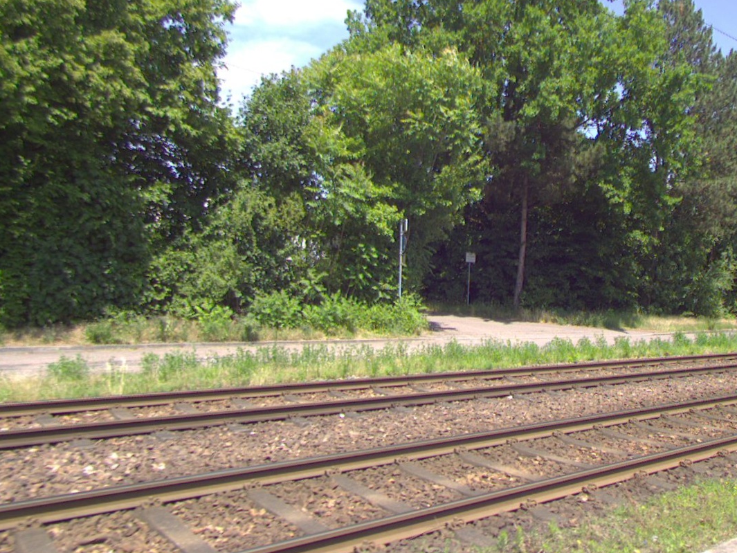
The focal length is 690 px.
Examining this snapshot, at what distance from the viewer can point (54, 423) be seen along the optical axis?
719 cm

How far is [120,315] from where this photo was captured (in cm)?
1641

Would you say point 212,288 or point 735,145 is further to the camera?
point 735,145

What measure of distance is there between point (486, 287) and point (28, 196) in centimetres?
2149

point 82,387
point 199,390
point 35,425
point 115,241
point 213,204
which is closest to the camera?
point 35,425

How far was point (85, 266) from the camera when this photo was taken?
53.2ft

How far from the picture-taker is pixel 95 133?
18.7 meters

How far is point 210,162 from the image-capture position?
2203cm

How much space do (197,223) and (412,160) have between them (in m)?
6.81

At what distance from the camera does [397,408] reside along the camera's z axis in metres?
8.33

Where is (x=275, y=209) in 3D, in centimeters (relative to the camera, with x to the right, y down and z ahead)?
(-243, -171, 1864)

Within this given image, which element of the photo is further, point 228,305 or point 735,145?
point 735,145

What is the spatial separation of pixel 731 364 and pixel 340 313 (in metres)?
10.2

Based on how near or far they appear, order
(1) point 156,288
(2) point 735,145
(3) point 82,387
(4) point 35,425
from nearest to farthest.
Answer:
(4) point 35,425 → (3) point 82,387 → (1) point 156,288 → (2) point 735,145

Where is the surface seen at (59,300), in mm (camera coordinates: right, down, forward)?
(-6830, 533, 15993)

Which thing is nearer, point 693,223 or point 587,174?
point 587,174

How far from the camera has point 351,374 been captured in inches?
436

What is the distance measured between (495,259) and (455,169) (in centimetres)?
1068

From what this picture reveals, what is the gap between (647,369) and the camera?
13.3 m

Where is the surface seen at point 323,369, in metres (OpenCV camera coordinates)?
(-0.70, 1.42, 11.04)

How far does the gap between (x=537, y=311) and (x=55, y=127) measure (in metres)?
21.1

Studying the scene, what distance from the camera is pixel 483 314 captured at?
30678 millimetres

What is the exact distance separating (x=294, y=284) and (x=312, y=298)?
5.21ft
